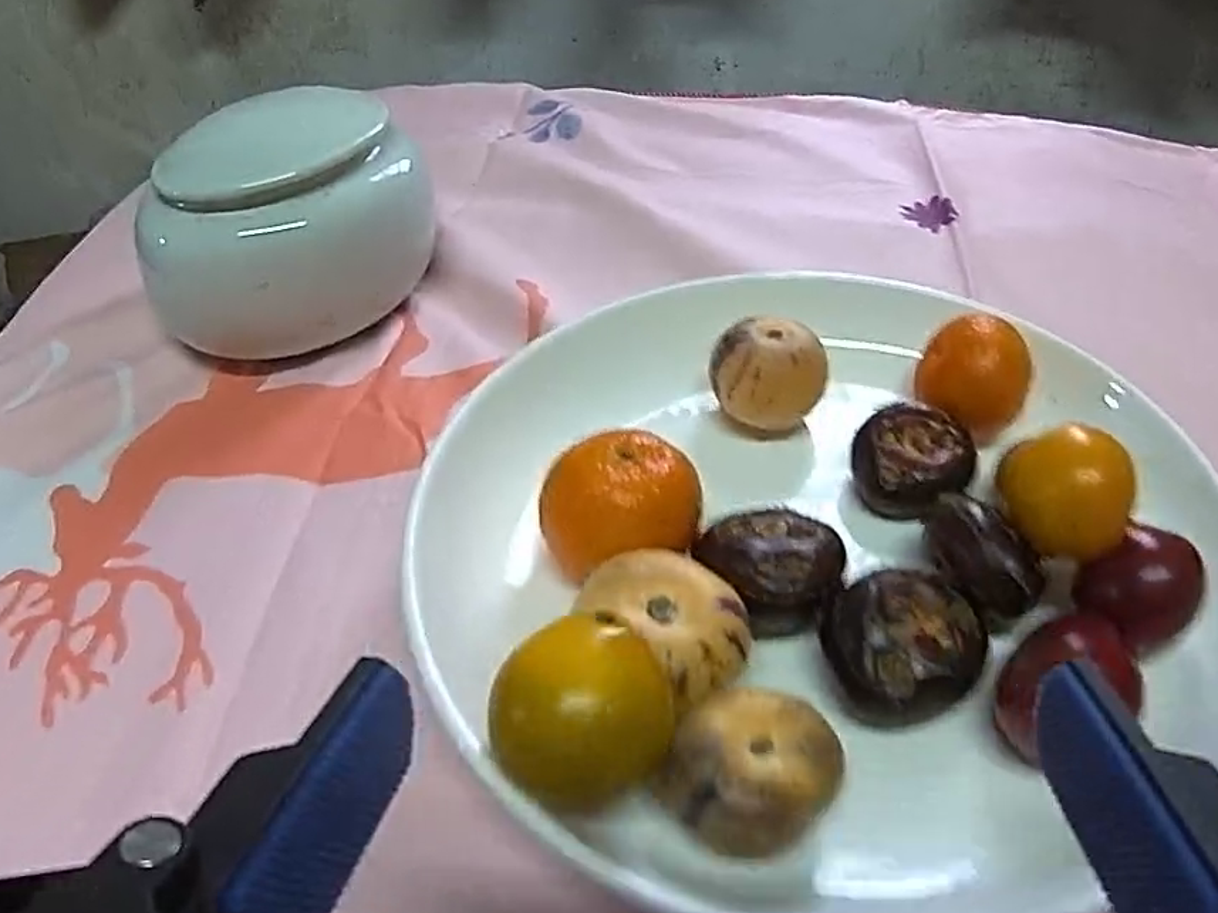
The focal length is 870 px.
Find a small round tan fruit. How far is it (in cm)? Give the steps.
Pixel: (772, 367)
Edges: (709, 375), (827, 375)
Apparent size = 827 − 709 = 118 px
Real size ≈ 4.0 cm
Distance = focal length × real size / apparent size = 870 × 4.0 / 118 = 29.5 cm
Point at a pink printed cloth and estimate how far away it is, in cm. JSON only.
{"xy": [117, 573], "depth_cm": 23.9}
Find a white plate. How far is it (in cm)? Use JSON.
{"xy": [945, 849], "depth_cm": 19.3}
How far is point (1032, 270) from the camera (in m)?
0.398
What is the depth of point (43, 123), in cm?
88.3
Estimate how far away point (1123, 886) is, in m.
0.081
